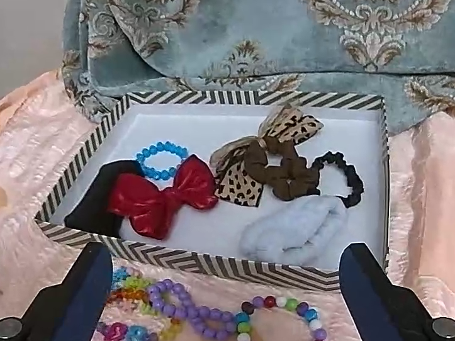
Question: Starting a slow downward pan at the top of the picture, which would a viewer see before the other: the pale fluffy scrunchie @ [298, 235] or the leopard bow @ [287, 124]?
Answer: the leopard bow

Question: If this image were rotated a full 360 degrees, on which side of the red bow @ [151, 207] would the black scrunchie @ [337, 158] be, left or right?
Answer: right

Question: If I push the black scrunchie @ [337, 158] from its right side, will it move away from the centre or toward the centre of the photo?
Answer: toward the centre

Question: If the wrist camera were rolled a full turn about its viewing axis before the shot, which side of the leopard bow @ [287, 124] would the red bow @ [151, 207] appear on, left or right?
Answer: left

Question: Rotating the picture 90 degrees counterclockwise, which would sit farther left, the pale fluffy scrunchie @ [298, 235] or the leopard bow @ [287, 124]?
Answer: the leopard bow

